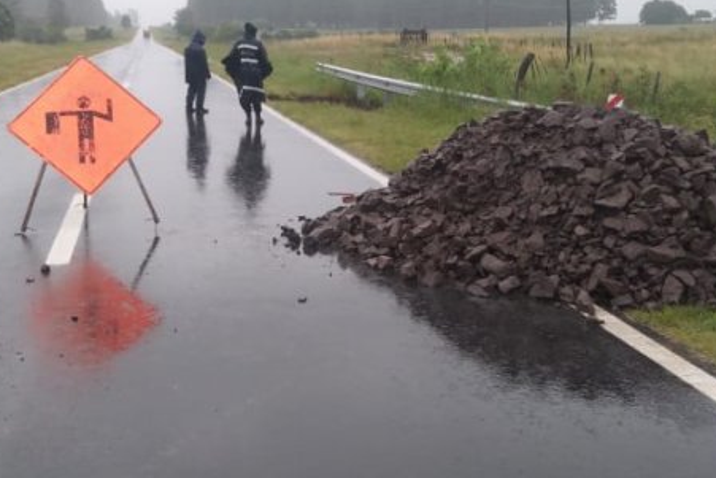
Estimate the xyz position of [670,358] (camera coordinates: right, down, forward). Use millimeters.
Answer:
(1736, 661, 5272)

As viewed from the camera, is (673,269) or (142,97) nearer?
(673,269)

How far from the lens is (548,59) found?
104 ft

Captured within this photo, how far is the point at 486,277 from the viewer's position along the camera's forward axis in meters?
6.78

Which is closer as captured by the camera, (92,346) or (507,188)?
(92,346)

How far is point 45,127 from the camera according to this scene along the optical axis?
9091 mm

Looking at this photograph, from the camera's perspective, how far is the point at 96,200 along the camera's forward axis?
997 cm

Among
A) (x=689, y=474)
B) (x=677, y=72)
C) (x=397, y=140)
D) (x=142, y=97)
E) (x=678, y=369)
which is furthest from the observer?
(x=677, y=72)

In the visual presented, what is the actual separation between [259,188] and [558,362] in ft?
20.4

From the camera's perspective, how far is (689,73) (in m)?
31.2

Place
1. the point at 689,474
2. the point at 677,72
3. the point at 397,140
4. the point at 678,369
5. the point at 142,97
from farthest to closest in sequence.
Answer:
1. the point at 677,72
2. the point at 142,97
3. the point at 397,140
4. the point at 678,369
5. the point at 689,474

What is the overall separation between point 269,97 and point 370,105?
3998 millimetres

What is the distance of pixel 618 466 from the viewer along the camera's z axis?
3907 millimetres

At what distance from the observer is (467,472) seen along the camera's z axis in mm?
3809

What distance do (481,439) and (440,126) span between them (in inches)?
485

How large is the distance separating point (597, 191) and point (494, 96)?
12.3 metres

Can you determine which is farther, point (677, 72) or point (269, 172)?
point (677, 72)

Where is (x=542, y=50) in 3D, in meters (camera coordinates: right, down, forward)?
(8.06, -8.28, 41.35)

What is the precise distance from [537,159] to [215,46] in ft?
243

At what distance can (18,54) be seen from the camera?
61.7 meters

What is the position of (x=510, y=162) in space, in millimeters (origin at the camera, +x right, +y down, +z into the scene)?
(1281, -642, 7938)

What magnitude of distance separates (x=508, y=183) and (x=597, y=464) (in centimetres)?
409

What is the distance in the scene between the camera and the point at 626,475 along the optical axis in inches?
150
